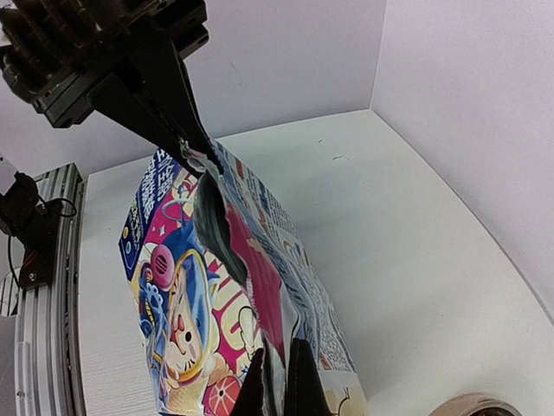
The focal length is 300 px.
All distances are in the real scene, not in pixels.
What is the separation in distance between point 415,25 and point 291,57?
27.9 centimetres

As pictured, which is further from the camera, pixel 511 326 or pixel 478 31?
pixel 478 31

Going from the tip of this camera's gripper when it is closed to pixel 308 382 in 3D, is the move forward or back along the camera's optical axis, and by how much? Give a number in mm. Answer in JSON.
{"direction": "back", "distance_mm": 22}

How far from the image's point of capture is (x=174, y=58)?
12.3cm

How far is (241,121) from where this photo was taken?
0.656 meters

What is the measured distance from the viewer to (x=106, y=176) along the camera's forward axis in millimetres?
575

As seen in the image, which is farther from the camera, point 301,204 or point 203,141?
point 301,204

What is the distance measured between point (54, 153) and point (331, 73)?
0.657m

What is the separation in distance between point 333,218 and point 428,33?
0.426 m

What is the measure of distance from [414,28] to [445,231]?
42.1 cm

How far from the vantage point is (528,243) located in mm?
383

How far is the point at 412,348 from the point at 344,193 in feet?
0.951

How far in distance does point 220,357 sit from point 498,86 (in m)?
0.548

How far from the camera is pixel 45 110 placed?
0.115m

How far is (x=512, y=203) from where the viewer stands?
16.00 inches

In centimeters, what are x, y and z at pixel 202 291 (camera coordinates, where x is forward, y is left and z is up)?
(15.3, 3.6, -4.4)

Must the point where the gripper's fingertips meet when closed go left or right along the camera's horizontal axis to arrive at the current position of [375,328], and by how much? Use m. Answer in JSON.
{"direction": "right", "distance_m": 0.139}

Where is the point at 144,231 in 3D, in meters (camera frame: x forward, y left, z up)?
(0.224, 0.102, -0.019)

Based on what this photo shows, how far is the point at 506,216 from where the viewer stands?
1.385ft

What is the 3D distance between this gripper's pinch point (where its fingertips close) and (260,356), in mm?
12

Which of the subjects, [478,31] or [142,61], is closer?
[142,61]

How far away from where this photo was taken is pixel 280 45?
550 mm

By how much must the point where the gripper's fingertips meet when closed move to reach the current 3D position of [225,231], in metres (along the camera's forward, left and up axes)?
(0.025, 0.018, 0.043)

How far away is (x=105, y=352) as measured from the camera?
0.335 m

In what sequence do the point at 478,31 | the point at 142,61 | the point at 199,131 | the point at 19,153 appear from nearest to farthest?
the point at 142,61, the point at 199,131, the point at 478,31, the point at 19,153

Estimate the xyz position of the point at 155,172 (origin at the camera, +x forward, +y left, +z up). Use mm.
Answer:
(222, 91, 29)

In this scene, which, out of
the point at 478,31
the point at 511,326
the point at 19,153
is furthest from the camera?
the point at 19,153
